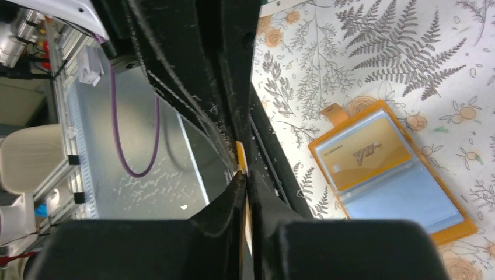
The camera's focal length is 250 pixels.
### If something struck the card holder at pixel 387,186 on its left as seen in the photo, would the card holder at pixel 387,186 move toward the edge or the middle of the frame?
the edge

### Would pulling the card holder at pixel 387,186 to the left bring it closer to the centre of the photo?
yes

